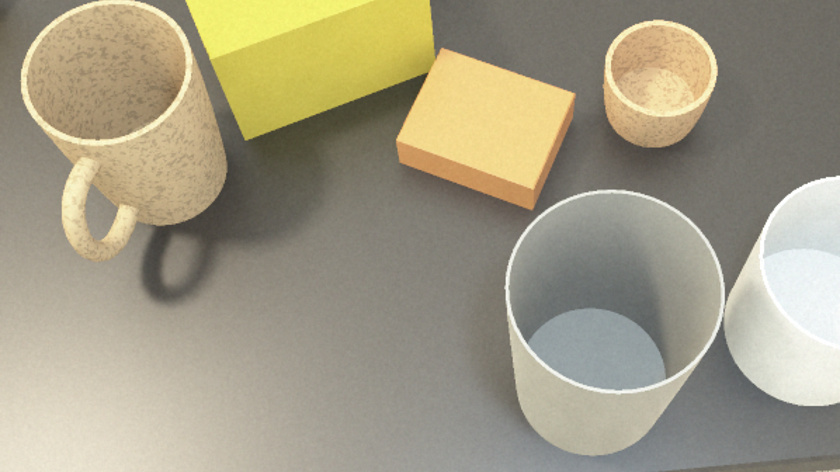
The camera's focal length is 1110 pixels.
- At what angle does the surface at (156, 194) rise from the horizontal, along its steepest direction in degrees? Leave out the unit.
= 85
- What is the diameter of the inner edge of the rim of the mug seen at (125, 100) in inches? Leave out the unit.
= 2.8
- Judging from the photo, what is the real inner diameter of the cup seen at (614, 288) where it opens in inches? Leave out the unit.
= 3.2
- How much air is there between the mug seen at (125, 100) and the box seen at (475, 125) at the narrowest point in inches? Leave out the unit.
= 3.5
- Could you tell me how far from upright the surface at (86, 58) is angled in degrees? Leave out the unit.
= 3
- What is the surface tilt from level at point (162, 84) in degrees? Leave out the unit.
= 85
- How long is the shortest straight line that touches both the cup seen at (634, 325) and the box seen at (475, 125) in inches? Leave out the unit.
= 2.3
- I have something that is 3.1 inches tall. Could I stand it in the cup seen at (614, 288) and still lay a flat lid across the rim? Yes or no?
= Yes
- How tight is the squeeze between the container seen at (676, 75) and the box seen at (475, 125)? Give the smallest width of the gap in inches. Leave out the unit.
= 0.6
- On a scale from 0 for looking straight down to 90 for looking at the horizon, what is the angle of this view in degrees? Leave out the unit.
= 25
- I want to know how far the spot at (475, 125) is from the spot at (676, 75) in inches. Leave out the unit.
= 4.7
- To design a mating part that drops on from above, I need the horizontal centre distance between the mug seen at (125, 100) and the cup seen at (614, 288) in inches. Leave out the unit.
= 9.8
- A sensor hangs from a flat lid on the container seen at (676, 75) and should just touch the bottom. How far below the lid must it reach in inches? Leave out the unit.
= 1.4
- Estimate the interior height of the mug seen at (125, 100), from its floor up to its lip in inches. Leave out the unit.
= 3.6
